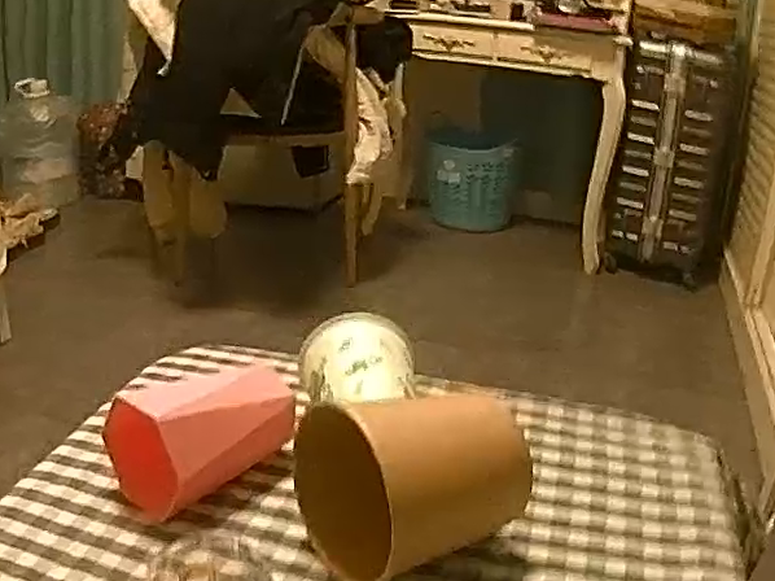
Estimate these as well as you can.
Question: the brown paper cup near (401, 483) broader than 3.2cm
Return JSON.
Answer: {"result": true}

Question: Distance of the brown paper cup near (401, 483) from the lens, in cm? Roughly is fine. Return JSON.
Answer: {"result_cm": 33}

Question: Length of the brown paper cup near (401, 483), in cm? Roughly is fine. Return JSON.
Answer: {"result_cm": 11}

